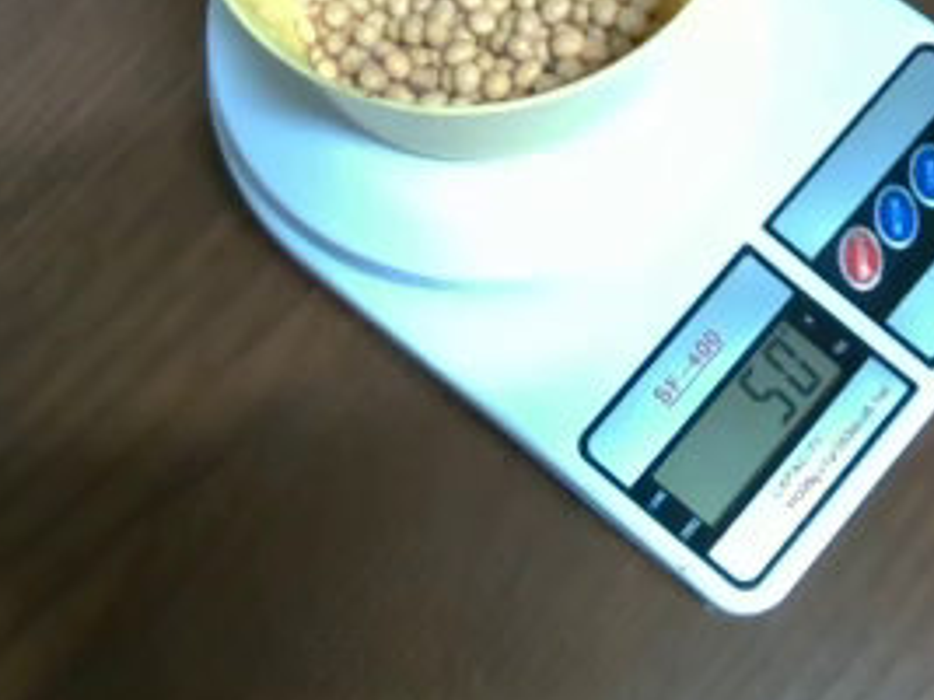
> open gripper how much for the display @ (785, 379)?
About 0.020 m
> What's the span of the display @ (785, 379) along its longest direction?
About 0.051 m
